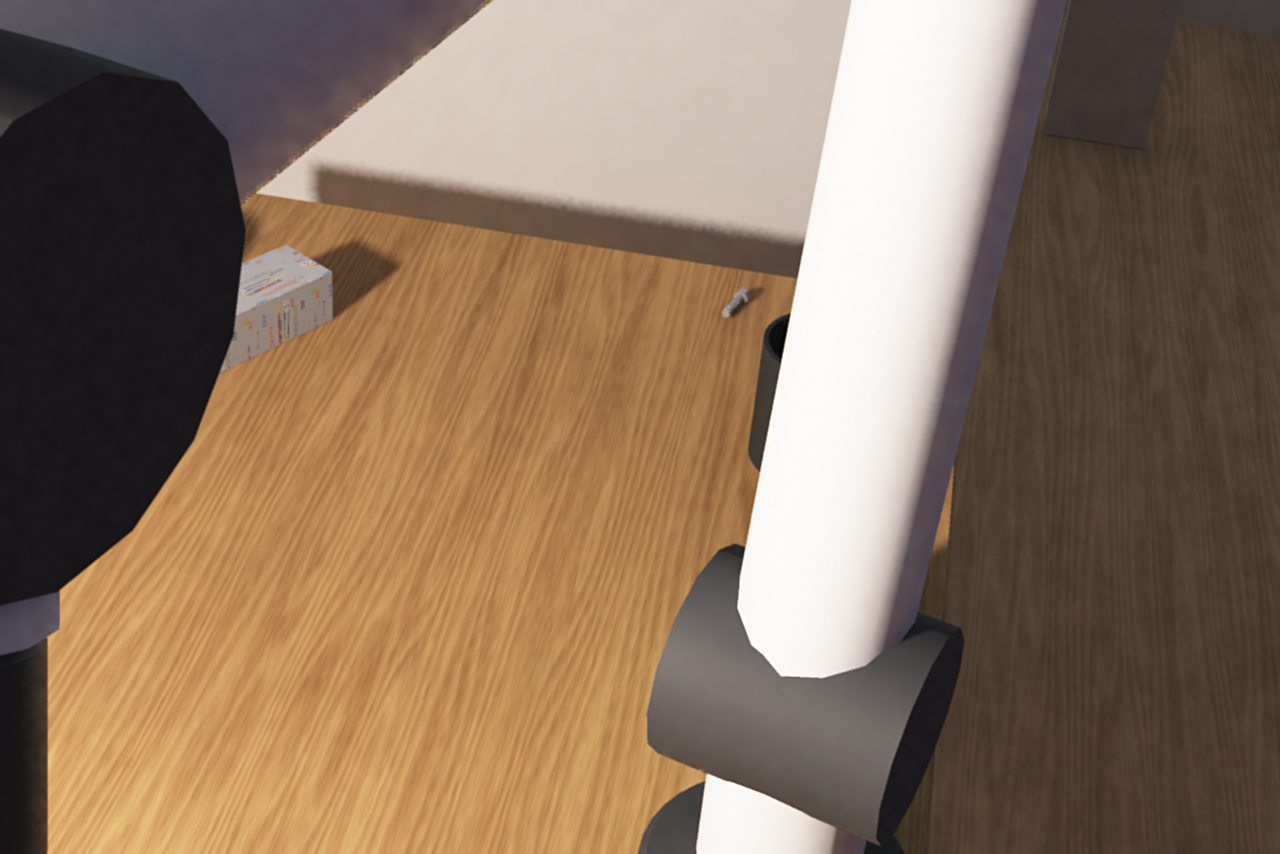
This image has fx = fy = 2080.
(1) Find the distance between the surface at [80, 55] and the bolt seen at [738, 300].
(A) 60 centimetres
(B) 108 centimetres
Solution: B
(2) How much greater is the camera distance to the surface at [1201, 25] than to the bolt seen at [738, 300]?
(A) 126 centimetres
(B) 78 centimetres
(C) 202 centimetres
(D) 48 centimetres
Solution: C
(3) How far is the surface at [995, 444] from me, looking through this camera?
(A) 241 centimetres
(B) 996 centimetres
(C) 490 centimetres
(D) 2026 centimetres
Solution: A
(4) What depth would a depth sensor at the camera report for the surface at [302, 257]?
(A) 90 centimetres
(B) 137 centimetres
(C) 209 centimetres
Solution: B
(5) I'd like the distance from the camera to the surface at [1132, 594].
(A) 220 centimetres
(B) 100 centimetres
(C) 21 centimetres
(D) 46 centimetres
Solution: A
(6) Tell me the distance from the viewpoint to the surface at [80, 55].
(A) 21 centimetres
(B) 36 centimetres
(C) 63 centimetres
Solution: B
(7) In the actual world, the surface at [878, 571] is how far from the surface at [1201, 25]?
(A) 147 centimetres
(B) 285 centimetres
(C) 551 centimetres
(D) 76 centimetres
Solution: B
